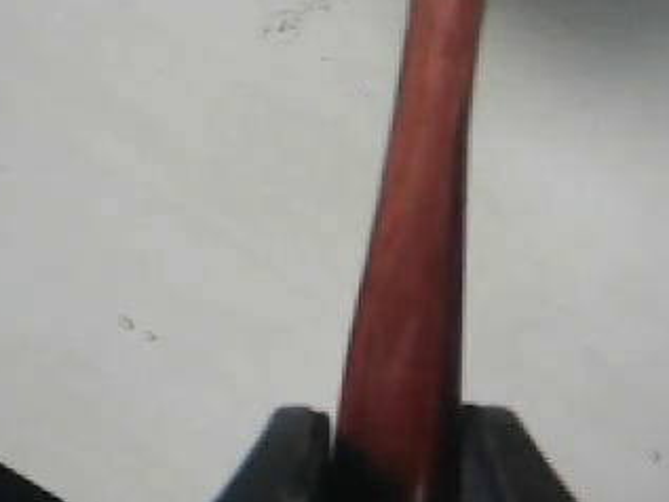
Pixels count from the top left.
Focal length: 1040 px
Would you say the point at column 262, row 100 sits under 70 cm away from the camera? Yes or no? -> yes
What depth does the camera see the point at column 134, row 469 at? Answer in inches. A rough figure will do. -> 13 in
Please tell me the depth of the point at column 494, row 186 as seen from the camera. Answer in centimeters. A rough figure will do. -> 27 cm
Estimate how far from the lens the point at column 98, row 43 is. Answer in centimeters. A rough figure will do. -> 28 cm
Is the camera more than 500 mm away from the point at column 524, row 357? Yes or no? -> no
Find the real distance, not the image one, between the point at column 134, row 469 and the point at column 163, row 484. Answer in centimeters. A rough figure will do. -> 1 cm
